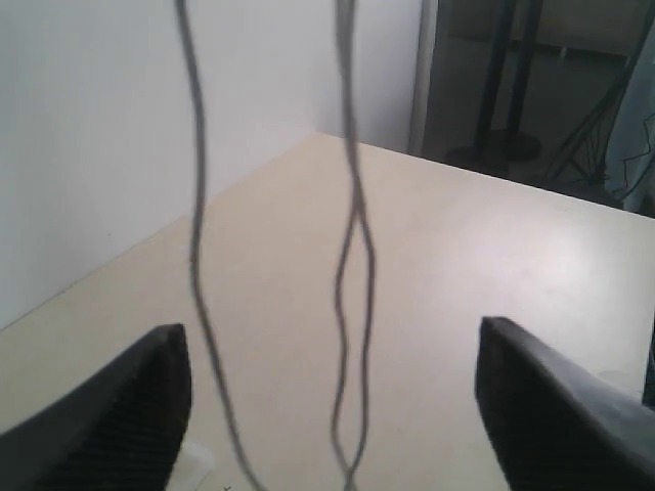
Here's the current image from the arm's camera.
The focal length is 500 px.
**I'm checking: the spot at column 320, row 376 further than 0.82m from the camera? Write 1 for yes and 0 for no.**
0

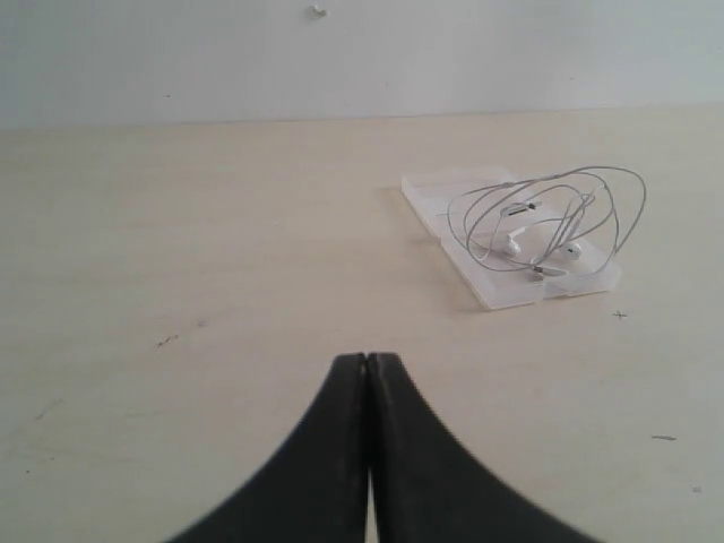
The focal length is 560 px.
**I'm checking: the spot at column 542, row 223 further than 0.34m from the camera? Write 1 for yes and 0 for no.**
1

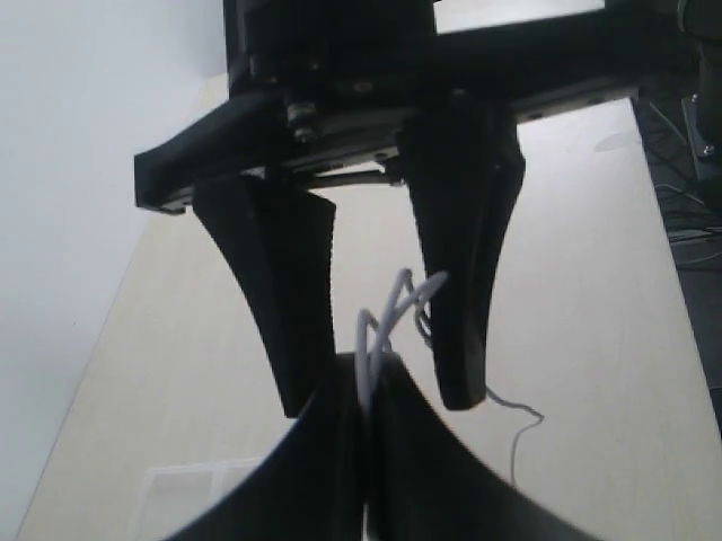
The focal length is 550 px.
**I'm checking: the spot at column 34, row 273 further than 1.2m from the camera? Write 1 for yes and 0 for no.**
0

